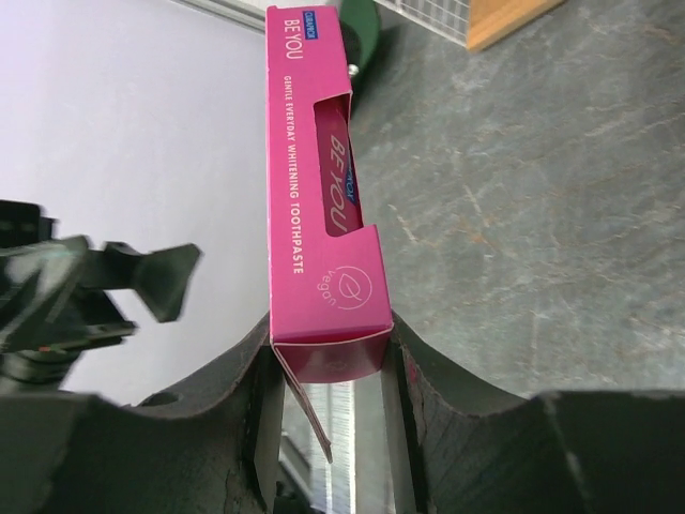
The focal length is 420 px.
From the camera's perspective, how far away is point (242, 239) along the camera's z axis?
0.794m

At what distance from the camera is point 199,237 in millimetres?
762

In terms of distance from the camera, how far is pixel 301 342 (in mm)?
108

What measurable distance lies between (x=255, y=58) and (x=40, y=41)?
1.118 feet

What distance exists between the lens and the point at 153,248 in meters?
0.731

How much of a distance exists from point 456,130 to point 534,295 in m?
0.166

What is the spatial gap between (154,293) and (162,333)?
0.437 meters

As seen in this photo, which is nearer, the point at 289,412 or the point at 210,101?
the point at 289,412

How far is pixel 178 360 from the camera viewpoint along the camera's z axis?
0.758m

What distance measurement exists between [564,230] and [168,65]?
28.18 inches

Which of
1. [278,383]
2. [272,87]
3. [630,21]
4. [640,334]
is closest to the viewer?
[278,383]

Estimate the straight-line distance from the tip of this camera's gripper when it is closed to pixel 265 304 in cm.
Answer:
69.0

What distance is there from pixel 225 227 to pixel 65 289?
1.751ft

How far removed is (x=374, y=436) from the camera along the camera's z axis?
39.5 cm

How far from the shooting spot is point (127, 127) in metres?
0.705

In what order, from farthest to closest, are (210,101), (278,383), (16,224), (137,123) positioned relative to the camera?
(210,101)
(137,123)
(16,224)
(278,383)

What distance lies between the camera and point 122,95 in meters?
0.698

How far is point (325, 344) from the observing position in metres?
0.109

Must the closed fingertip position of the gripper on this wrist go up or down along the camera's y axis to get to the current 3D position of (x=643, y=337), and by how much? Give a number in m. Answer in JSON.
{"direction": "down", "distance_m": 0.021}

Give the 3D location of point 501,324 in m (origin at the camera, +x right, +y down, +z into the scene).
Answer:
(0.114, 0.048, 0.297)

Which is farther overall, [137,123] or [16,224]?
[137,123]

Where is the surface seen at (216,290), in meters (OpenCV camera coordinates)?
(-0.231, 0.061, 0.780)

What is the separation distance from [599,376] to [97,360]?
0.736 meters

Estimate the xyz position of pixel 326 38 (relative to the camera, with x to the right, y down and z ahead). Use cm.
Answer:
(-0.6, -8.8, 16.7)

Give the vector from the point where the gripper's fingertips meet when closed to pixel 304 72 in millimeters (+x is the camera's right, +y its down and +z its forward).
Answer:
(-12, -91, 8)

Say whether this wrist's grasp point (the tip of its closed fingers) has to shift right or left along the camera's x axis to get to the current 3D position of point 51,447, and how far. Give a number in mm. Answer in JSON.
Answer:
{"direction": "left", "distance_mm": 20}

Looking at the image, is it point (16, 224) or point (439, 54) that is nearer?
point (16, 224)
